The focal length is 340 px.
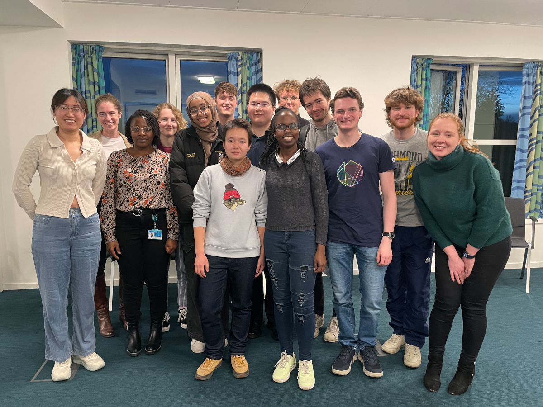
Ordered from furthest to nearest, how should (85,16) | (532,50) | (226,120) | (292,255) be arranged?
(532,50)
(85,16)
(226,120)
(292,255)

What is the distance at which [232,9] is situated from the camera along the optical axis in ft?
11.7

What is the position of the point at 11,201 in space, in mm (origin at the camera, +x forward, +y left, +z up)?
(3506, 2651, 21)

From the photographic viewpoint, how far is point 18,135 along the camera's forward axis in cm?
343

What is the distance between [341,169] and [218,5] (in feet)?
8.30

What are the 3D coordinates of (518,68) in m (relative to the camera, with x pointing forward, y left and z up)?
(4.41, -3.17, 1.73)

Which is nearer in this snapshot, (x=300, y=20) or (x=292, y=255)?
(x=292, y=255)

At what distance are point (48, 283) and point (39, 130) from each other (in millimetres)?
2113

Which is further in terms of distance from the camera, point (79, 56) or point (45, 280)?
point (79, 56)

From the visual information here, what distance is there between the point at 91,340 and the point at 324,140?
6.70 ft

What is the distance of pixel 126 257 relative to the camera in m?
2.22

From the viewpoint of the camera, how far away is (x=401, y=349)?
2.45 metres

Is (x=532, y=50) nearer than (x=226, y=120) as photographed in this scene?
No

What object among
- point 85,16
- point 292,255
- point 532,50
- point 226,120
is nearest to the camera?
point 292,255

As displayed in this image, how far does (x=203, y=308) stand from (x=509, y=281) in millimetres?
3632

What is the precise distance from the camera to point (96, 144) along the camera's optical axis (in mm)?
2184

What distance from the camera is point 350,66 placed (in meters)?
3.89

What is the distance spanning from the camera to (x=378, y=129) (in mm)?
4039

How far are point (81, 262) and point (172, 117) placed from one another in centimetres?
133

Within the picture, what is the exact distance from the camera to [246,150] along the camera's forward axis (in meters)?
1.99

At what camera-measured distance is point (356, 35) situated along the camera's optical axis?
385 centimetres

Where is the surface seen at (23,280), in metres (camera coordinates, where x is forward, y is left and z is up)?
(3.63, 2.62, -0.81)

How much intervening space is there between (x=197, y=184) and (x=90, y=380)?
138 centimetres
